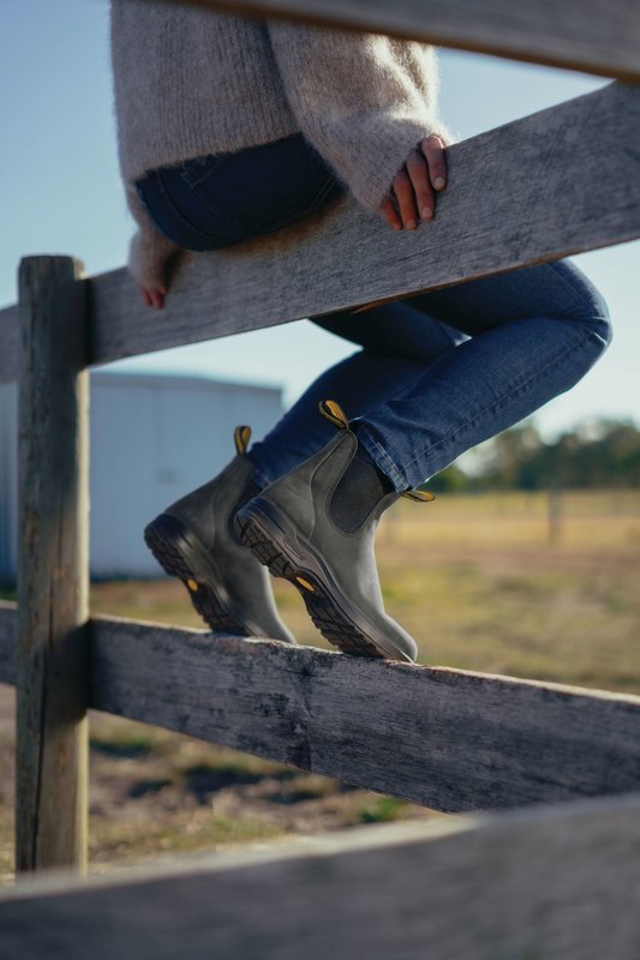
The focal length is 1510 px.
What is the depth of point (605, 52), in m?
1.22
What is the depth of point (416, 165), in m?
1.67
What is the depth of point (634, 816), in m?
1.17
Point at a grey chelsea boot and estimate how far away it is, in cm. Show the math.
Position in the image: (327, 550)
Opposite edges: (322, 406), (370, 655)
Apparent size = √((370 - 322)² + (655 - 406)²) = 254 px
Actual size ≈ 30.1 cm
Depth = focal length · actual size / apparent size = 1510 · 30.1 / 254 = 178.9 cm
